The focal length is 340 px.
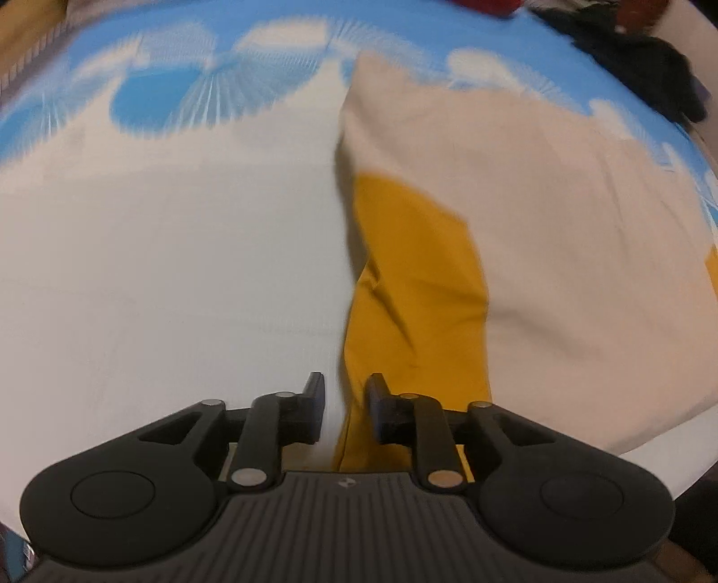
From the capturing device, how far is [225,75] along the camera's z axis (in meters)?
0.33

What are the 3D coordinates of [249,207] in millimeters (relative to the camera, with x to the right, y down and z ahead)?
(-83, -73, 256)

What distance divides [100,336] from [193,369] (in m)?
0.09

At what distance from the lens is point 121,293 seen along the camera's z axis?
215mm

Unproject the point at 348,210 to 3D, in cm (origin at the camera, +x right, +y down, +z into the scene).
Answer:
(-0.3, -7.1, 26.6)

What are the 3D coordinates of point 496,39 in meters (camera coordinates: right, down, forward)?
(0.301, -0.535, 0.486)

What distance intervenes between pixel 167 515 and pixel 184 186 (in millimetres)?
278

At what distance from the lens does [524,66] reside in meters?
0.45

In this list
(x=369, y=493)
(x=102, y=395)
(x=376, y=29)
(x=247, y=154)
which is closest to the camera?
(x=369, y=493)

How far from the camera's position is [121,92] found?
12.09 inches

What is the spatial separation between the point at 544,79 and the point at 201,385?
0.70 meters

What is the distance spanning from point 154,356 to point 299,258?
0.13 metres

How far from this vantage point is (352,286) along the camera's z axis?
0.24m

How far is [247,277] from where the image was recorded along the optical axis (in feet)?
0.77

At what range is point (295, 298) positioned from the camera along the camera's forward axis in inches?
9.14

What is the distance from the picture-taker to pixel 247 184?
26.4cm

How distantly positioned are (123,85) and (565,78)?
0.79 metres

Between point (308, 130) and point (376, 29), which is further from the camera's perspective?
point (376, 29)

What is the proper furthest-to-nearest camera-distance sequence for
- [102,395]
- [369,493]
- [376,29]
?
[376,29] > [102,395] > [369,493]

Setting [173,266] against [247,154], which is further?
[247,154]

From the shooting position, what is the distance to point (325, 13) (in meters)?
0.44

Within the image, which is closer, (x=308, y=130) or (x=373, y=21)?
(x=308, y=130)
